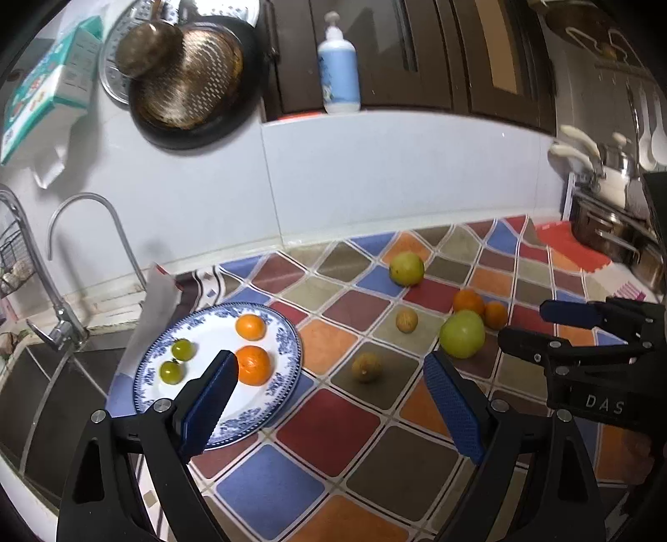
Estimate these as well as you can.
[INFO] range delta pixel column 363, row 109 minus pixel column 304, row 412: 15.3 centimeters
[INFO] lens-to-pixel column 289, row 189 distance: 37.3 centimeters
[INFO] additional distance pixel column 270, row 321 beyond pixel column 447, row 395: 22.6 centimeters
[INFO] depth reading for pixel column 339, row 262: 40.8 centimeters
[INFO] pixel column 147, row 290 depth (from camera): 30.7 centimeters
